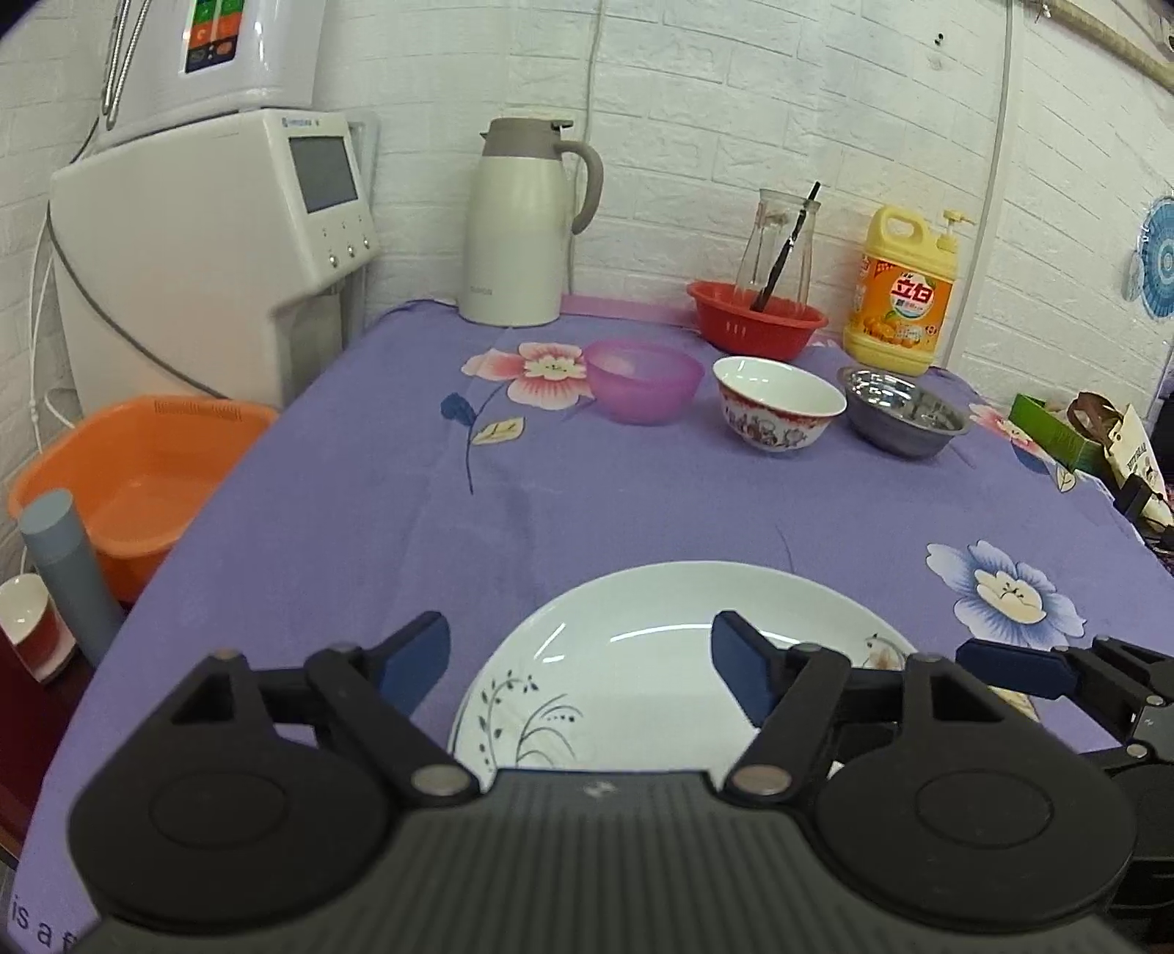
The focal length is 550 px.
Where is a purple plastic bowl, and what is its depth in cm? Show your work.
Position in the image: (633, 395)
Edge pixels: (586, 377), (696, 387)
Apparent span = sqrt((696 - 586)**2 + (387 - 377)**2) = 110 px
Physical span ~ 8.7 cm
Depth = focal length * physical span / apparent span = 550 * 8.7 / 110 = 43.5 cm
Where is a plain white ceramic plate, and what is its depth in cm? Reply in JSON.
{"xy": [609, 680], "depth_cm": 20.7}
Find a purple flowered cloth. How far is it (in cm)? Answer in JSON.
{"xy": [348, 525], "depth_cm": 28.9}
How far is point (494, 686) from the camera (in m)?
0.177
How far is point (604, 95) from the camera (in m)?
0.598
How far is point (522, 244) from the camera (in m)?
0.583
